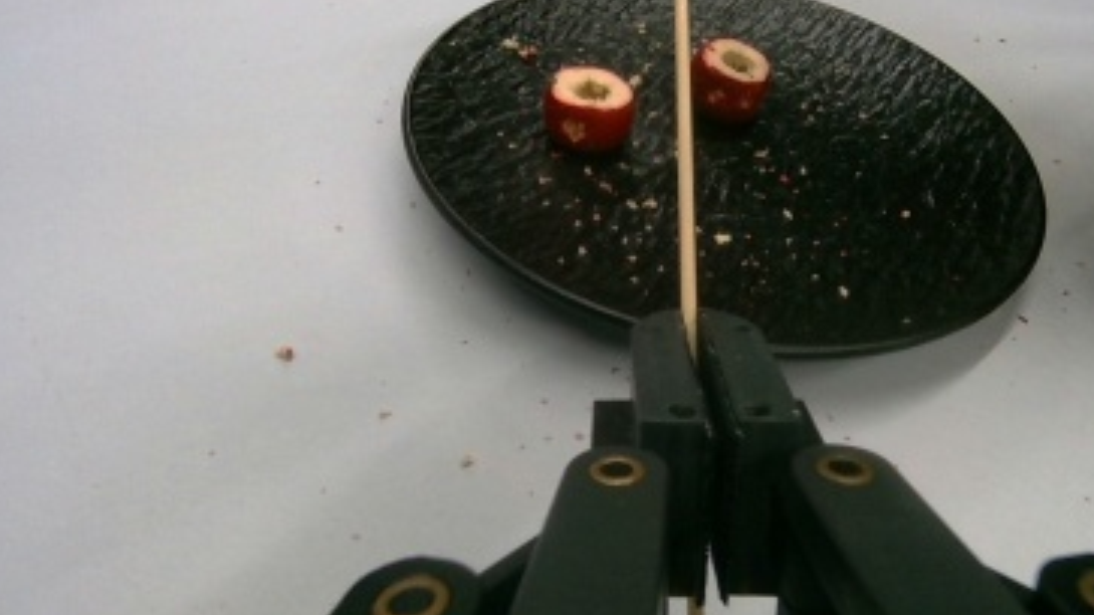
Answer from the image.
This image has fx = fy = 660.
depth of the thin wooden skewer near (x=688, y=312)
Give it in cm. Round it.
11 cm.
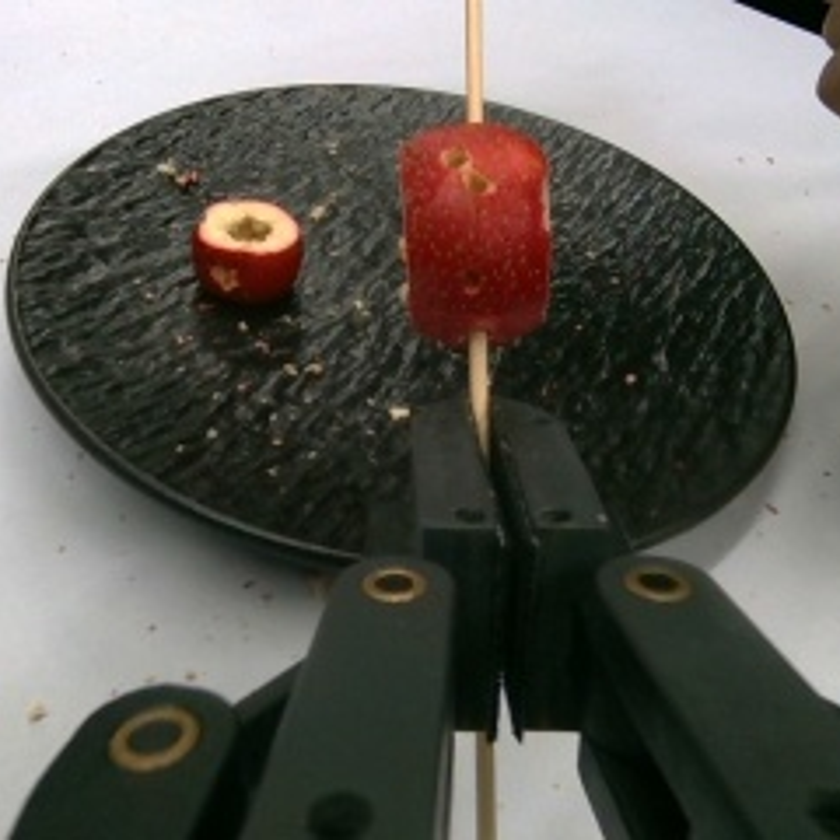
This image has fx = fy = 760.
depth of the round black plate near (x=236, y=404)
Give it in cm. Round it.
18 cm.
